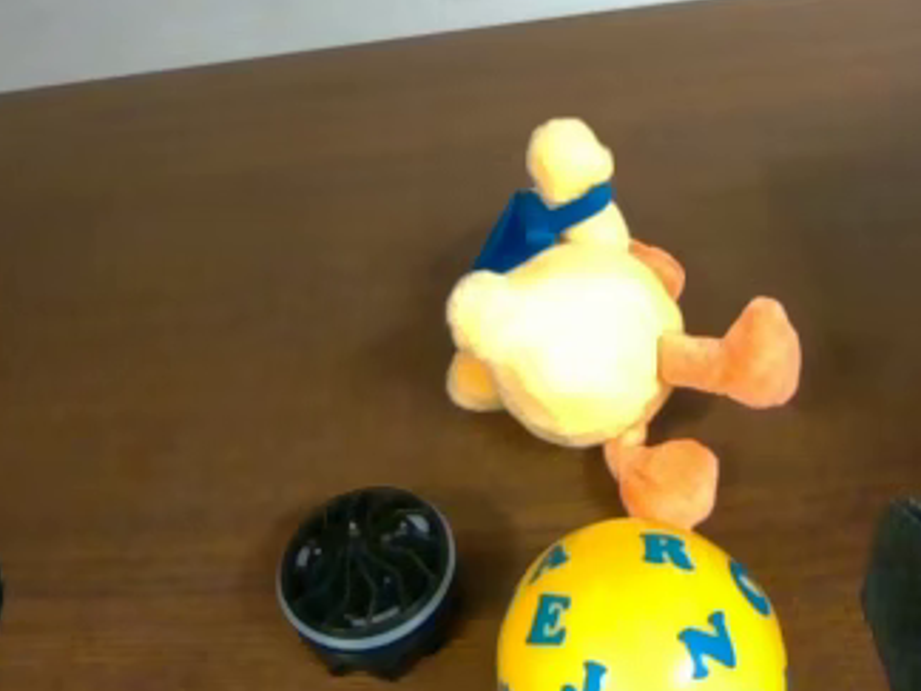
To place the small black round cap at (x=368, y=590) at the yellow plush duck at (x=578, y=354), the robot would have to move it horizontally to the right in the image.
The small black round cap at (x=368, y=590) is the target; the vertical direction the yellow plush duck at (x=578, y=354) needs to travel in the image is down.
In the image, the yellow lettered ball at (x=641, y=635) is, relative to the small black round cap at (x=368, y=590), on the right.
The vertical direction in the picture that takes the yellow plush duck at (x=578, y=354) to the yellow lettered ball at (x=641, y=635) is down.
